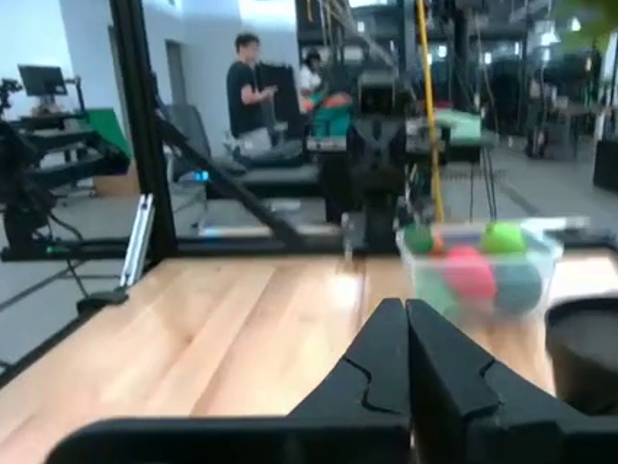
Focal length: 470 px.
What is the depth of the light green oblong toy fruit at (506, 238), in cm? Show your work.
Real span ~ 4.8 cm
Opposite edges: (482, 238), (524, 238)
Span in pixels = 524 - 482 = 42 px
Depth = focal length * real span / span in pixels = 470 * 4.8 / 42 = 53.7 cm
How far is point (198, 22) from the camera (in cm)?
431.2
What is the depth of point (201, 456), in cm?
3.5
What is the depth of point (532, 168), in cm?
524.1
